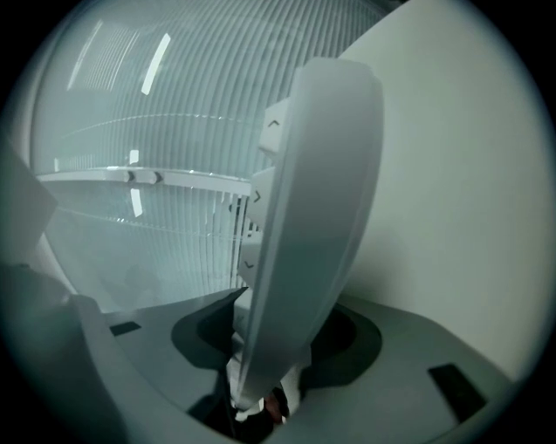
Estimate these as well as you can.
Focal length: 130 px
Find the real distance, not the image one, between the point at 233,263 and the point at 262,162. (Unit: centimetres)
33.0
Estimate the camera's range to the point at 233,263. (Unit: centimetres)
42.1
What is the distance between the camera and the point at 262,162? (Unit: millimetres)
325
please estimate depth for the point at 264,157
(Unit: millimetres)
320
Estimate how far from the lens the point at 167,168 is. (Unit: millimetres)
275
